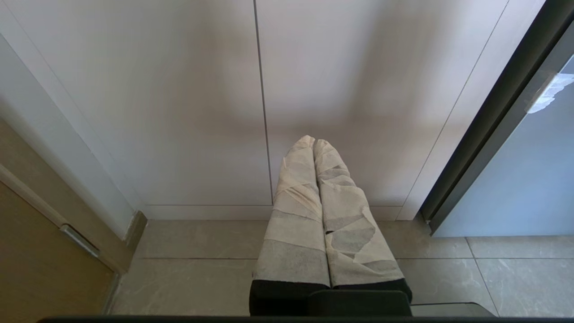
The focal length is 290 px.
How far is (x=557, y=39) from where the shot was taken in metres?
0.562

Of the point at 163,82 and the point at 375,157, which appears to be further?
the point at 375,157

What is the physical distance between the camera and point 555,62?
0.562m

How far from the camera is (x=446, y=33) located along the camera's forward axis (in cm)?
58.2

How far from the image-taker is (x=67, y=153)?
72.0 cm

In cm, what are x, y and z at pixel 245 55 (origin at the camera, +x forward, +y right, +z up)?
(61.1, -8.8, 22.2)

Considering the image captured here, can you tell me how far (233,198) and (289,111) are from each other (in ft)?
1.376

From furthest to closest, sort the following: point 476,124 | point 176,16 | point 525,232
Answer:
point 525,232, point 476,124, point 176,16

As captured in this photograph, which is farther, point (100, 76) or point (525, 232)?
point (525, 232)

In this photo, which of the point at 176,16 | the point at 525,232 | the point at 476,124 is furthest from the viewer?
the point at 525,232

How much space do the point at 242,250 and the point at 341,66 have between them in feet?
2.372

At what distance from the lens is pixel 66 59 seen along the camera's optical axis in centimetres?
60.8

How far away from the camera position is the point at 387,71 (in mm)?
643

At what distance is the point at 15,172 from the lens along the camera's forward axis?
0.585 meters

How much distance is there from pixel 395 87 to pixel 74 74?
70.5 cm

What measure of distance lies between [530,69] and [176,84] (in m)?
0.756

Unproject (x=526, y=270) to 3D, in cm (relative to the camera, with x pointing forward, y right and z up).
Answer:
(99.7, 80.8, -36.5)

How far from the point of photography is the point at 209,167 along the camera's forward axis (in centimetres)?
88.8

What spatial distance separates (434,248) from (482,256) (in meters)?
0.162

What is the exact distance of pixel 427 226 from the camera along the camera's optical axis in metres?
1.104

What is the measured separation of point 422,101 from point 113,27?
677mm

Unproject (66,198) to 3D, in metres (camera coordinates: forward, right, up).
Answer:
(0.716, -0.539, -0.087)
